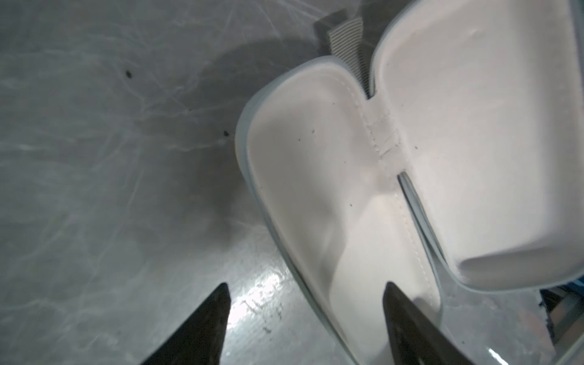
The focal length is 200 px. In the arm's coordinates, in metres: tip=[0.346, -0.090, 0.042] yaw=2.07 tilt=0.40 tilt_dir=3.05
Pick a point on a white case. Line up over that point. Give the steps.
White case: at (315, 176)
Going straight down, the gripper lands at: (290, 258)
Offset right in the image ≈ 0.014 m
Offset up in the image ≈ 0.048 m
Image right, in the arm's axes = (cos(yaw), sin(yaw)) = (cos(2.07), sin(2.07)) = (-0.479, 0.878)
Image up, in the arm's axes = (-sin(yaw), cos(yaw)) = (-0.878, -0.479)
Move = offset right × image right + offset up × image up = 0.014 × (-0.479, 0.878) + 0.048 × (-0.878, -0.479) = (-0.049, -0.011) m
New position = tip + move = (0.346, -0.090) + (-0.049, -0.011) = (0.297, -0.101) m
Distance to move = √((-0.049)² + (-0.011)²) = 0.050 m
Lined up already (within 0.02 m)? 0.050 ≥ 0.02, so no
